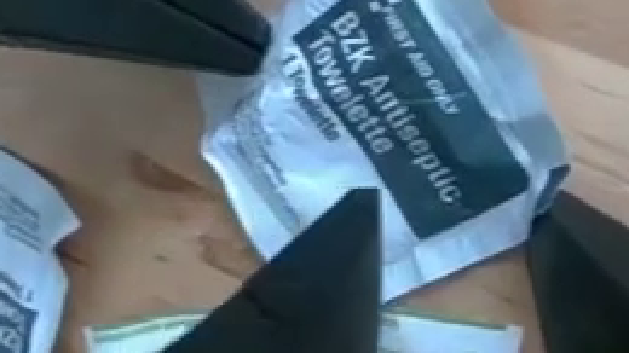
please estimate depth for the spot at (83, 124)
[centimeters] 15.1 cm
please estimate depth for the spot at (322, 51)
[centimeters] 11.8 cm
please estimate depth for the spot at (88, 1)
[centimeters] 11.1 cm
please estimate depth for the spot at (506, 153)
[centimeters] 10.7 cm
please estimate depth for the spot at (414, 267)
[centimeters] 11.7 cm
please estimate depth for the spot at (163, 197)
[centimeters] 14.3 cm
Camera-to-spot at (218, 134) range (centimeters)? 13.2 cm
